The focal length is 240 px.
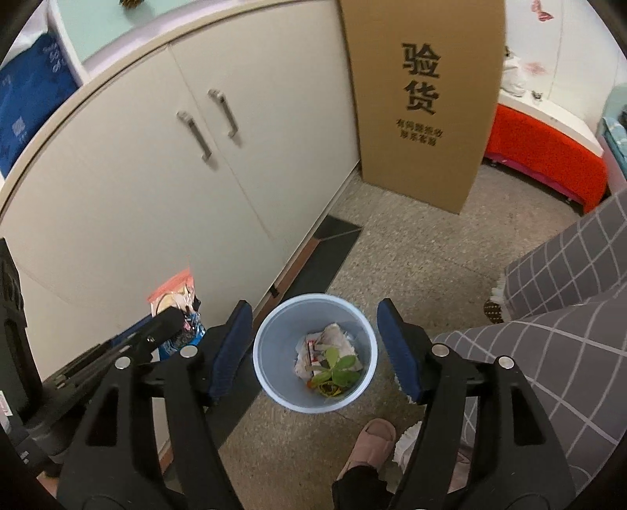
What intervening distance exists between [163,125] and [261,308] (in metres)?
0.618

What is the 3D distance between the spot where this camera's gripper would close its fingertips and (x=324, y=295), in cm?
37.0

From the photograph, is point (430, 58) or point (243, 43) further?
point (430, 58)

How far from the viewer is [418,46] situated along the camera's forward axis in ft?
1.401

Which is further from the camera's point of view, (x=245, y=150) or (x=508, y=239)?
(x=508, y=239)

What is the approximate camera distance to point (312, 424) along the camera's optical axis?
547 millimetres

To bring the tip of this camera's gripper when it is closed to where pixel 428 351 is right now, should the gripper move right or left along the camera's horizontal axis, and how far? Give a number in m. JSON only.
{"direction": "right", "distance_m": 0.039}

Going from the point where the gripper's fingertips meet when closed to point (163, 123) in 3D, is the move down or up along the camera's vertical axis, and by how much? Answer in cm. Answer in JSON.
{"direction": "up", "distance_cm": 21.4}

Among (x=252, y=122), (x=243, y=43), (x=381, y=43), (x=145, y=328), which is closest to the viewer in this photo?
(x=145, y=328)

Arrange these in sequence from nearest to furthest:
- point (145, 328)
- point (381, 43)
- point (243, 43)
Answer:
point (145, 328), point (243, 43), point (381, 43)

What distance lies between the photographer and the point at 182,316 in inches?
5.86

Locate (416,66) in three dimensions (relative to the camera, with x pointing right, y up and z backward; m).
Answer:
(0.273, 0.471, -0.481)

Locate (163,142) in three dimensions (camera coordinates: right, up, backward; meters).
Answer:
(-0.231, 0.151, -0.293)

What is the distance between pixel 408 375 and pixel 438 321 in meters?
0.695

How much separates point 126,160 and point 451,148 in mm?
816

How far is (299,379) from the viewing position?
58.5 cm

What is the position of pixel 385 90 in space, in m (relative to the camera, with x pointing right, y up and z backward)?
(0.210, 0.453, -0.603)

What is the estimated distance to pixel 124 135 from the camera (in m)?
0.233

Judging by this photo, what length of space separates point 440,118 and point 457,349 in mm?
640

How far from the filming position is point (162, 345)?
132mm

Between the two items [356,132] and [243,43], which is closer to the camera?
[243,43]

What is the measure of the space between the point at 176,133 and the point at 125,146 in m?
0.090

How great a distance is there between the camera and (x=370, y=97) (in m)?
0.653

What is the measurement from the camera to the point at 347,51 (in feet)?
1.876

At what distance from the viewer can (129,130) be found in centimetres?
23.5

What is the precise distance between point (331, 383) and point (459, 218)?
73.7 centimetres

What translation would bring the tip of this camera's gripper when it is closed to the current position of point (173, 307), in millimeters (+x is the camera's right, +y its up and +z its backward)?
(-102, -10, -17)
